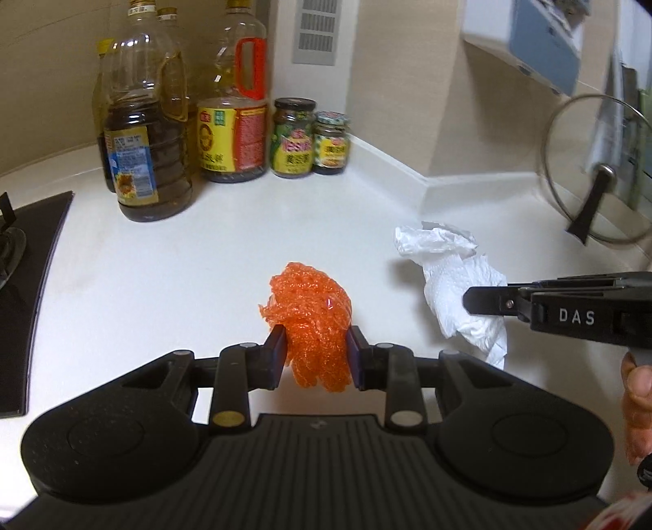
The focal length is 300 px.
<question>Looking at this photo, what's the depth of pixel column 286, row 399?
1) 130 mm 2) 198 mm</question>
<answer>2</answer>
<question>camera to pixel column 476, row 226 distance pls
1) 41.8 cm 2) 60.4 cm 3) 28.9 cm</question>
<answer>1</answer>
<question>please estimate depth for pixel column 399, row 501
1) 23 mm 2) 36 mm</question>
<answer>2</answer>
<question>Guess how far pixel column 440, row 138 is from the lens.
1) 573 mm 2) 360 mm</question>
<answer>2</answer>
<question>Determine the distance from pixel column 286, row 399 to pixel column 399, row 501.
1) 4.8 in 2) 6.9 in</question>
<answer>2</answer>
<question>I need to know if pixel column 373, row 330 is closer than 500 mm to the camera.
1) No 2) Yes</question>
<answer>2</answer>
